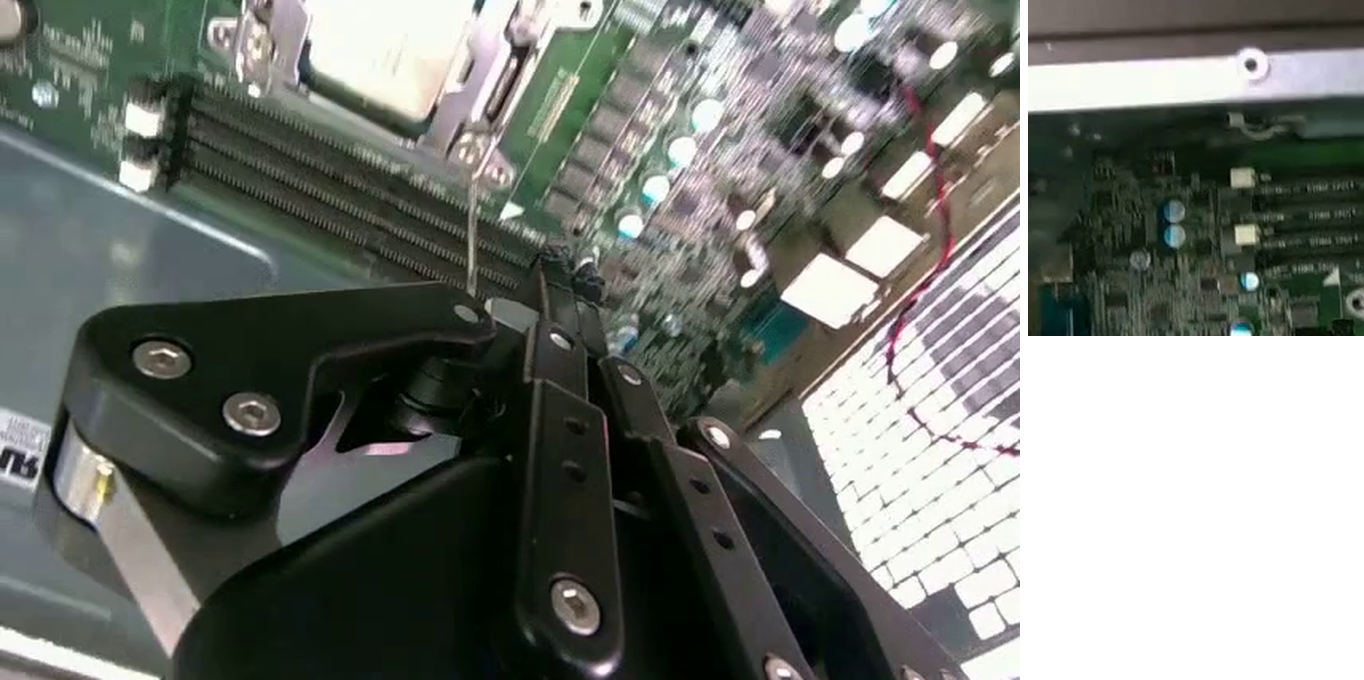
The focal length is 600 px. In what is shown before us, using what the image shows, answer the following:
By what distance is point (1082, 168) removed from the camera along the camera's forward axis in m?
0.190

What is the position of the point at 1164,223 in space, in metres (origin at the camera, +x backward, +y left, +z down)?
(-0.233, 0.011, 0.021)

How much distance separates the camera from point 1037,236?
16.8cm

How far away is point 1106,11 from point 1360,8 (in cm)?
3.6

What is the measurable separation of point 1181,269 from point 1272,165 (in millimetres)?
53

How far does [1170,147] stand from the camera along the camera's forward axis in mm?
234

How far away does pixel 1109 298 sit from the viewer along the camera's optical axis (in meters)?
0.234

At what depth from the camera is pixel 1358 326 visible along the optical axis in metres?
0.223

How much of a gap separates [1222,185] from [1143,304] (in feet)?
0.174

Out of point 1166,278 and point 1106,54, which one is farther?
point 1166,278

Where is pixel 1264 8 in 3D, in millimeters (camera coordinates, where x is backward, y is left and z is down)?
(-83, -10, -23)

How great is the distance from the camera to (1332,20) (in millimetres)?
82

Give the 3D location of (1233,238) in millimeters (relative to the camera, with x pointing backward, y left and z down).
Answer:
(-224, -14, 26)

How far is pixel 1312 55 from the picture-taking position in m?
0.083

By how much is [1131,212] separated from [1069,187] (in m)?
0.059

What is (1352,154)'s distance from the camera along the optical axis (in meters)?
0.226

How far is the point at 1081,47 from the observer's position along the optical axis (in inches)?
3.43

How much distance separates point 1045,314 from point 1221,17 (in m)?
0.169

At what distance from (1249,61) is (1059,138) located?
9.4 centimetres
